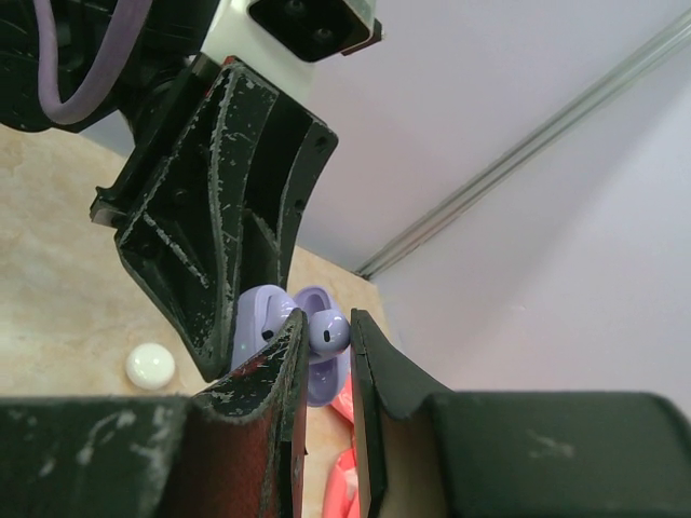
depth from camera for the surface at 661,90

Maybe 68 centimeters.

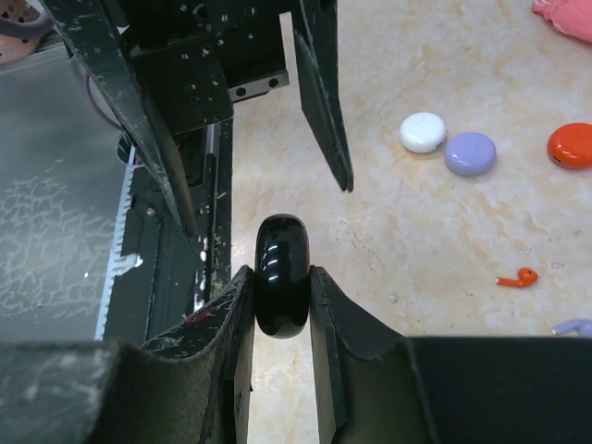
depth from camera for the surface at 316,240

Maybe 39 centimeters.

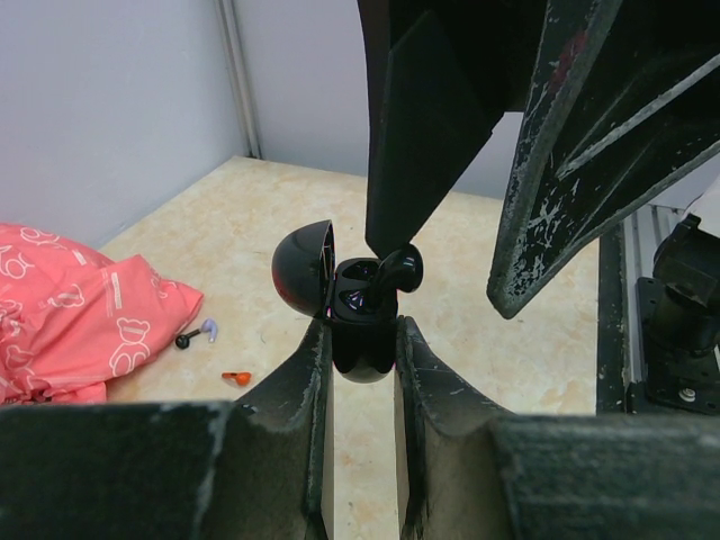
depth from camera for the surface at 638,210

Maybe 70 centimeters.

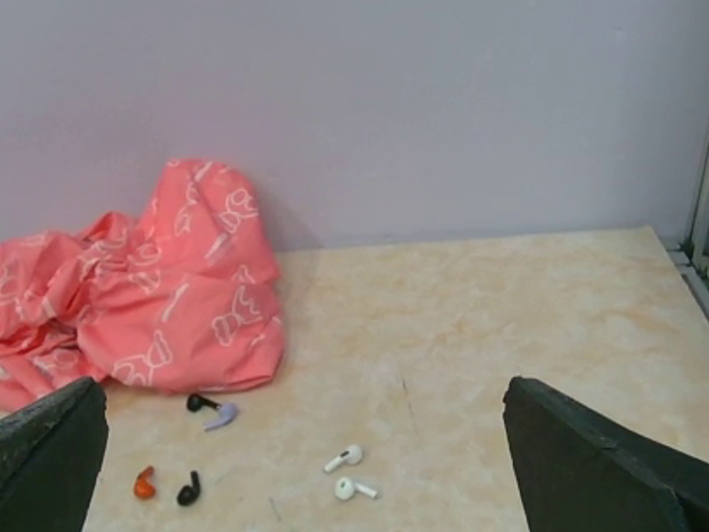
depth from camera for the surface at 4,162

Maybe 79 centimeters.

